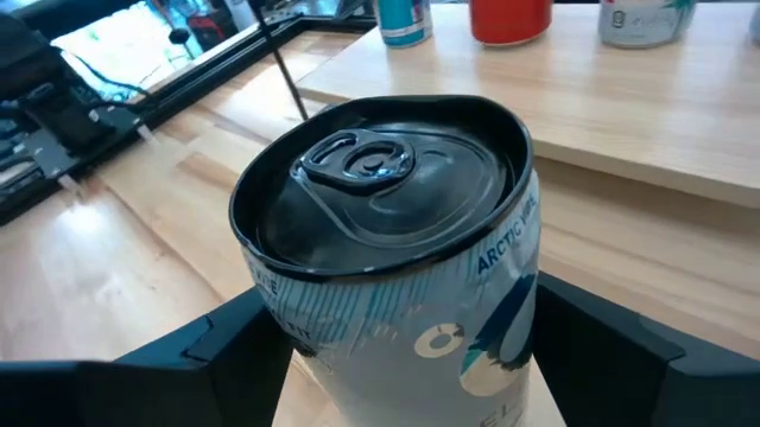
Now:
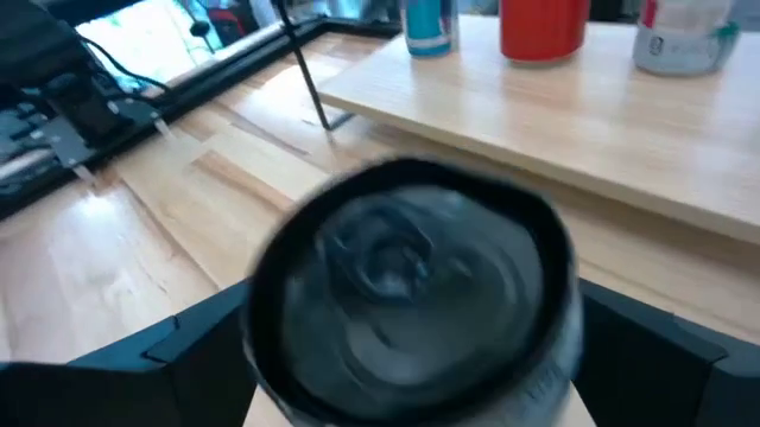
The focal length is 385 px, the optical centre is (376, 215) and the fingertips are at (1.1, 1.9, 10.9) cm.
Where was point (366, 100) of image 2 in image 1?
[345, 92]
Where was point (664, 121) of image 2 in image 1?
[631, 91]
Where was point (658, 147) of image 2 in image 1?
[626, 115]
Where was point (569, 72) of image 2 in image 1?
[539, 51]
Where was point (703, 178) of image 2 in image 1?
[667, 141]
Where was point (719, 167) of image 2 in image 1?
[683, 130]
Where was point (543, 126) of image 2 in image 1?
[516, 104]
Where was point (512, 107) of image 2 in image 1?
[486, 88]
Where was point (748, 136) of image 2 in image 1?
[710, 99]
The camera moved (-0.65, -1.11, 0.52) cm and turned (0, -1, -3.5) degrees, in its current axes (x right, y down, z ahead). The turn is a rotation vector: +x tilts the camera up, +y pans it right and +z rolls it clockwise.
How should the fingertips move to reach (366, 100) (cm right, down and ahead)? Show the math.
Match in image 1: (345, 92)
Lens distortion: small
Without the rotation = (345, 92) rotated by (0, 1, 3.5) degrees = (359, 91)
Parallax in y = 91 - 100 = -9 px, too small to triangulate
Estimated depth ~ 34.3 cm
Right of the camera = (x - centre x) * depth / focal length = (366 - 376) * 34.3 / 385 = -0.9 cm
Down from the camera = (y - centre y) * depth / focal length = (100 - 215) * 34.3 / 385 = -10.2 cm
Offset = (right, down, depth) - fingertips = (-0.9, -10.2, 34.3) - (1.1, 1.9, 10.9) = (-2.0, -12.1, 23.4) cm
Between the fingers? no
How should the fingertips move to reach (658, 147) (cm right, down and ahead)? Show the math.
Match in image 1: (626, 115)
Lens distortion: small
Without the rotation = (626, 115) rotated by (0, 1, 3.5) degrees = (641, 130)
Parallax in x = 641 - 658 = -17 px
Pixels from centre = 641 - 376 = 265 px
Depth = (focal length * move right - pixels from centre * move ahead) / parallax = (385 * (-0.65) - 265 * 0.52) / (-17) = (-250.25 - 137.8) / (-17) = -388.05 / (-17) = 22.8 cm
Right of the camera ~ 16.9 cm
Down from the camera ~ -4.1 cm
Offset = (right, down, depth) - fingertips = (16.9, -4.1, 22.8) - (1.1, 1.9, 10.9) = (15.8, -6.0, 11.9) cm
Between the fingers? no
